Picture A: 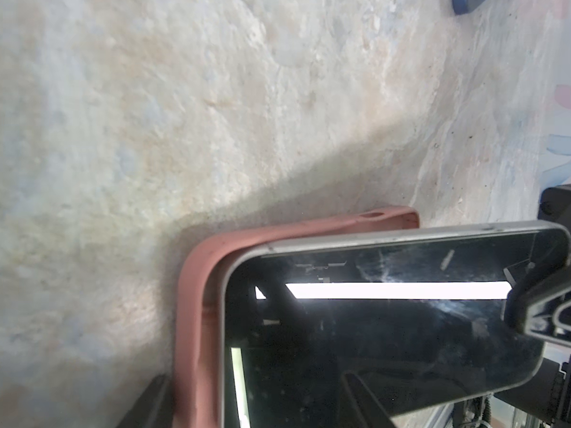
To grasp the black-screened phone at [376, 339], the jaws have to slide right.
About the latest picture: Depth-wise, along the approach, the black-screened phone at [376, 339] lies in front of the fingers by 0.8 inches.
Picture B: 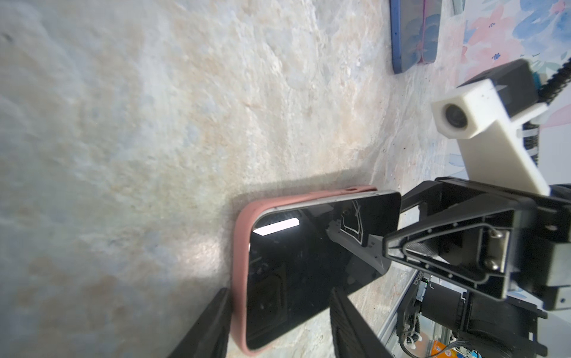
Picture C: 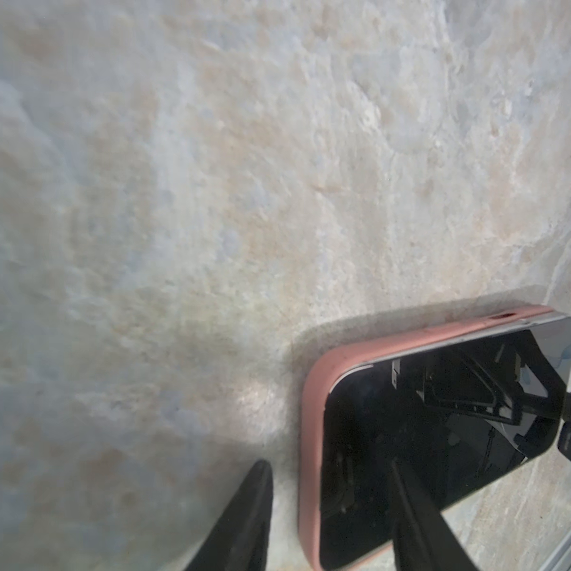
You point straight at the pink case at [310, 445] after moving 0.2 inches left and 0.3 inches up.
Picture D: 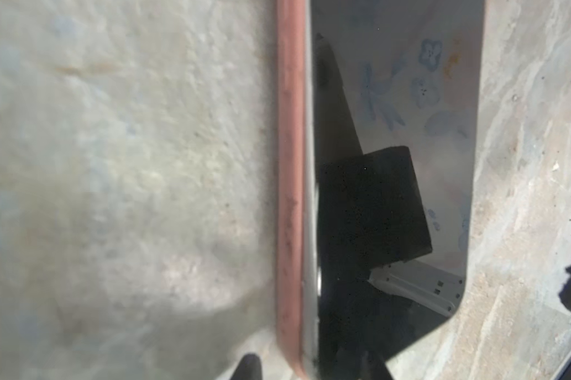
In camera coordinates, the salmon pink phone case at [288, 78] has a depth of 3.5 inches.
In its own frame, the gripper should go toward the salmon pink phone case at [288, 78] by 0.2 inches left and 2.5 inches up.
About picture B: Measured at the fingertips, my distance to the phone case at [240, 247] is 1.2 inches.
